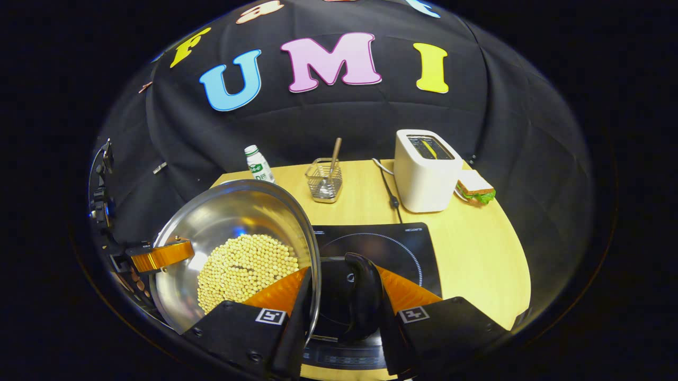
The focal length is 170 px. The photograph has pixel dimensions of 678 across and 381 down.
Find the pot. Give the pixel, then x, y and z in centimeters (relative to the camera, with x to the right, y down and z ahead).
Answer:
[222, 217], at (-17.1, 3.7, 20.5)

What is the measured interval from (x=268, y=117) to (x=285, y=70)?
9.52 inches

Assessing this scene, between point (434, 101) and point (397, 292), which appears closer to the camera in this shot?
point (397, 292)

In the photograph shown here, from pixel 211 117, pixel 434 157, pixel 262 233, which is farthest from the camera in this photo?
pixel 211 117

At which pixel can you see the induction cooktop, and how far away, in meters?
(402, 249), 0.274 meters

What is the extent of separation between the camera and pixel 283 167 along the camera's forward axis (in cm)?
68.4

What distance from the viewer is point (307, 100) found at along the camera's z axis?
1.863 ft

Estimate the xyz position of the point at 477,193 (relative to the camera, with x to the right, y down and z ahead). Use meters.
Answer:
(0.363, -0.002, 0.339)

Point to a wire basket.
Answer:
(324, 182)

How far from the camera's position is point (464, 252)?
10.80 inches

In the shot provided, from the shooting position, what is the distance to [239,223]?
0.211m

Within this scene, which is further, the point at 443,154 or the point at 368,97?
the point at 368,97

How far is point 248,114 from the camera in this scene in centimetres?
57.5

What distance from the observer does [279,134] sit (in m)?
0.668

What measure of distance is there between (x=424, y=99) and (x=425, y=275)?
72.2cm

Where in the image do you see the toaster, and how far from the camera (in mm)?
(426, 172), 302 mm

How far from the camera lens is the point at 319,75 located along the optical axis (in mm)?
492

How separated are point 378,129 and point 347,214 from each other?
460 millimetres

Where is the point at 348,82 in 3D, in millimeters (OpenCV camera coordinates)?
(37, -486, 516)

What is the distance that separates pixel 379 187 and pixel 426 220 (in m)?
0.187

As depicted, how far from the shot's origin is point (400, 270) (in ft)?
0.784
